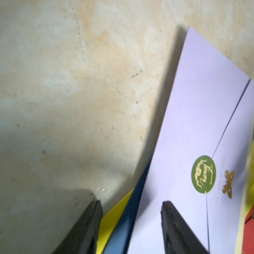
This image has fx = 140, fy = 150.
Should the hand be moved left or right to match up with the lilac envelope at (195, 123)? Reply in plain English. -> Relative to my fingers, the lilac envelope at (195, 123) is on my right.
In the picture from the camera on the wrist, what's the up/down difference between the lilac envelope at (195, 123) and the gripper's direction line, in m? Reply in plain English. -> For the arm to point straight at the lilac envelope at (195, 123), its up/down shift in the gripper's own frame is 0.031 metres up.
How much farther forward along the gripper's pointing direction is the lilac envelope at (195, 123) than the fingertips, in m? Reply in plain English. -> Moving straight along its axis, the tool tip reaches the level of the lilac envelope at (195, 123) after 0.057 metres.
